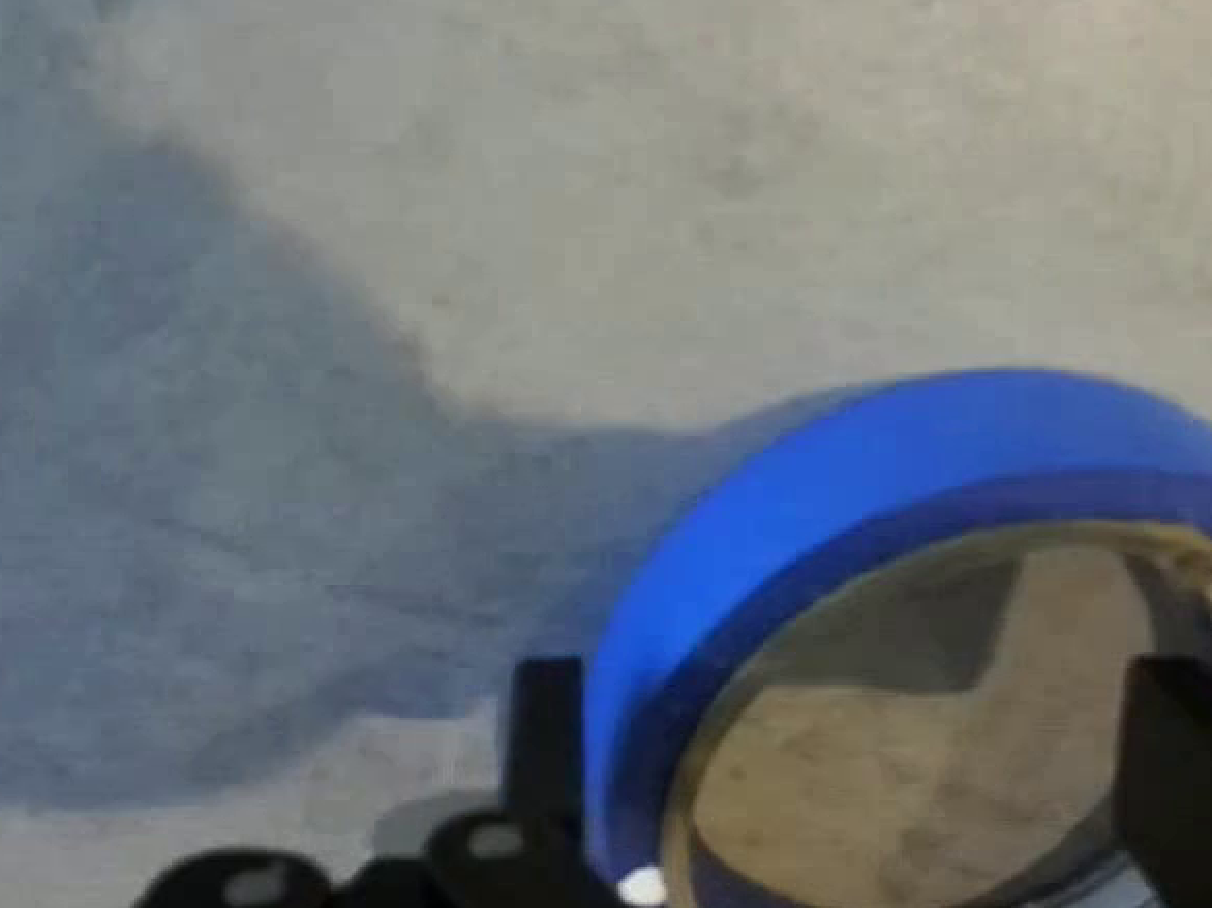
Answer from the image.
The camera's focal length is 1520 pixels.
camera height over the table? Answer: About 15.3 cm.
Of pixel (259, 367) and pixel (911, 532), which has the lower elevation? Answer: Pixel (259, 367).
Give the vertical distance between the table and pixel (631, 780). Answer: About 2.2 cm.
